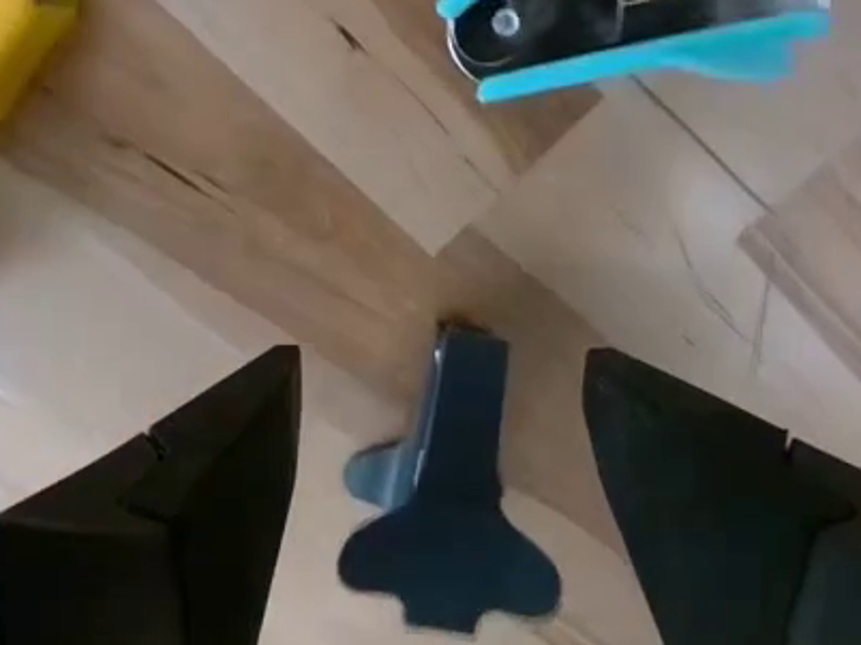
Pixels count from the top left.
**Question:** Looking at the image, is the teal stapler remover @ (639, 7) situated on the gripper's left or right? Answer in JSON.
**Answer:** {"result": "right"}

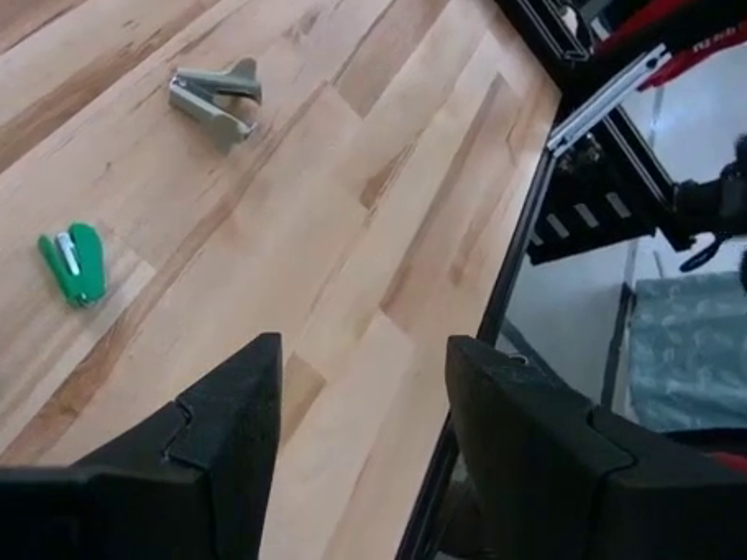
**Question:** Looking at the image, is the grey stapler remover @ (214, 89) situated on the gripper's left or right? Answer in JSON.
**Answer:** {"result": "left"}

